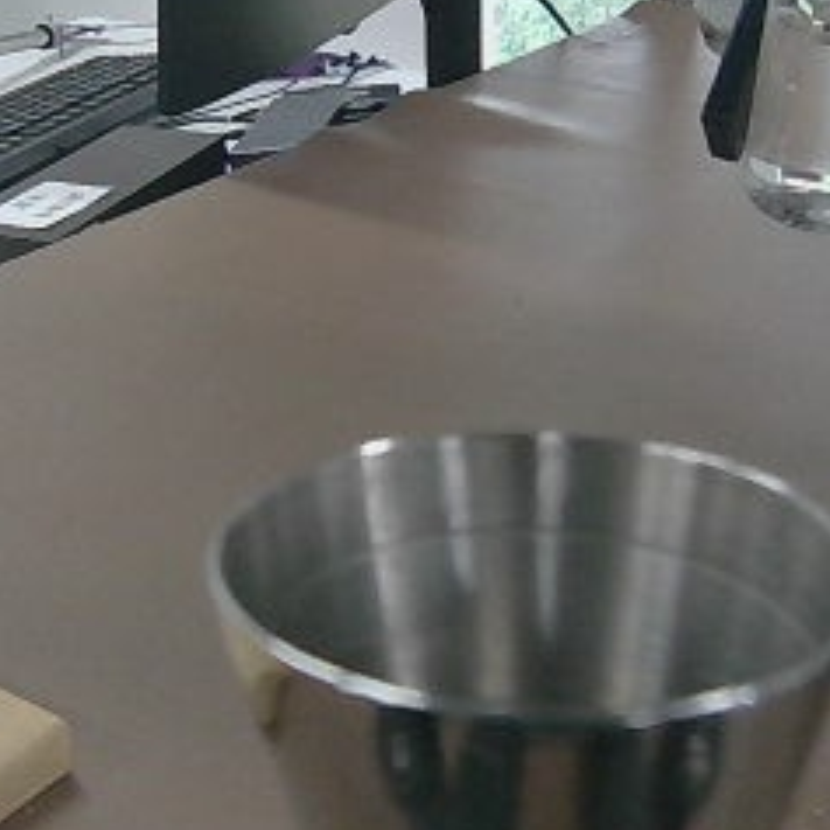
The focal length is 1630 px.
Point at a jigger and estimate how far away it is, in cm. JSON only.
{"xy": [541, 656], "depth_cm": 21.7}
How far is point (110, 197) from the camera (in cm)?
101.4
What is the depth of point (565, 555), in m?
0.216
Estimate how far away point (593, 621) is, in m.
0.215
